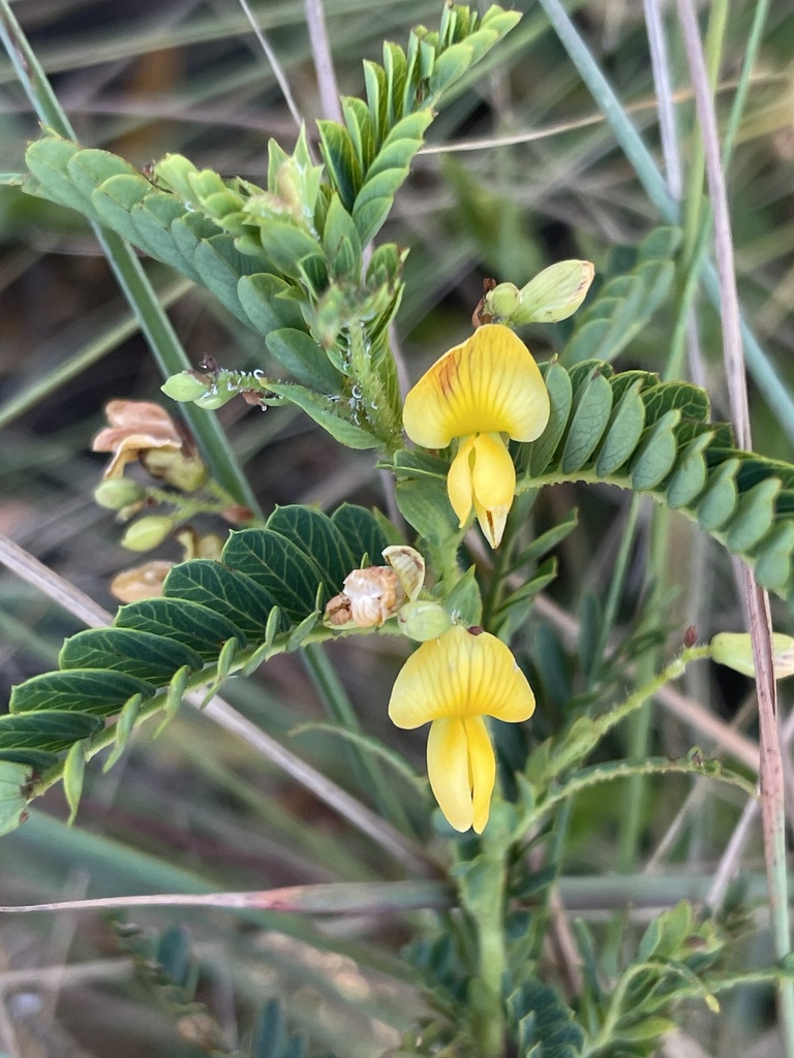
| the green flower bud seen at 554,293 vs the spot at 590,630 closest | green flower bud seen at 554,293 |
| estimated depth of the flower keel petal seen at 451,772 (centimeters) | 8.8 |
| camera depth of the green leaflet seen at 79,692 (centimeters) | 8.5 |
